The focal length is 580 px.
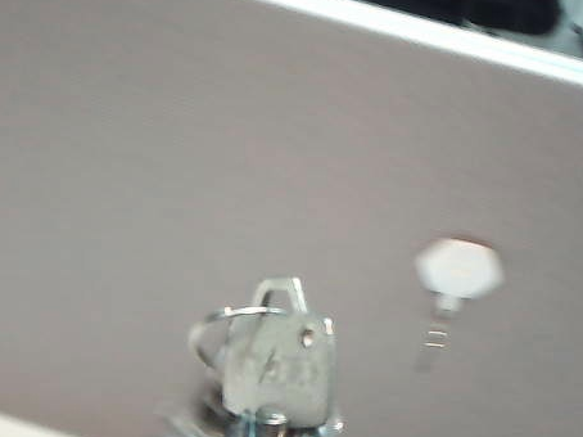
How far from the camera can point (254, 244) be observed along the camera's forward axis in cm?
27.4

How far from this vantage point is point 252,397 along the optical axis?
0.097m

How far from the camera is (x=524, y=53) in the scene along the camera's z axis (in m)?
0.211

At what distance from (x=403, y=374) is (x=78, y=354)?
18.5 cm

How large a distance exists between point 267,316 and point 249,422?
0.018 m

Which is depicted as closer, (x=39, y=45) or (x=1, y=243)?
(x=39, y=45)

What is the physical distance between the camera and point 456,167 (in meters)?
0.228

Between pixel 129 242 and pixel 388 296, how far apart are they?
12.7cm

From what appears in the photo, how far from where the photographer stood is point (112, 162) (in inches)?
10.44

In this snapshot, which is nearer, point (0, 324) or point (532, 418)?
point (532, 418)

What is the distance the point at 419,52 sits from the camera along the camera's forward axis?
8.13 inches

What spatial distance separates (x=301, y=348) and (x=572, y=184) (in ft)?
0.546

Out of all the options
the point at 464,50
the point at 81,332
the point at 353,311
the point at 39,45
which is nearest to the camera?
the point at 464,50

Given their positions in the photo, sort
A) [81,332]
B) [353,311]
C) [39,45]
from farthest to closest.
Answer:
[81,332]
[353,311]
[39,45]

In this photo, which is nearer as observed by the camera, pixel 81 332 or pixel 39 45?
pixel 39 45

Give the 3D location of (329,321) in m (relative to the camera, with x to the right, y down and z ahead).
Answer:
(0.019, 0.051, 0.292)

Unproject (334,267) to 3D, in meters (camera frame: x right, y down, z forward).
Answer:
(0.020, 0.023, 0.272)

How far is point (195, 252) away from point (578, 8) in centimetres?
221.1

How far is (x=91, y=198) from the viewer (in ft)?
0.911

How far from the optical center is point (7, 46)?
9.54 inches

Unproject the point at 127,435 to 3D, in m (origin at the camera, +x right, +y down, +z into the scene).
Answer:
(-0.105, 0.139, 0.392)

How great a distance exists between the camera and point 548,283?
0.246 m

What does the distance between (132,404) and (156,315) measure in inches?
3.37
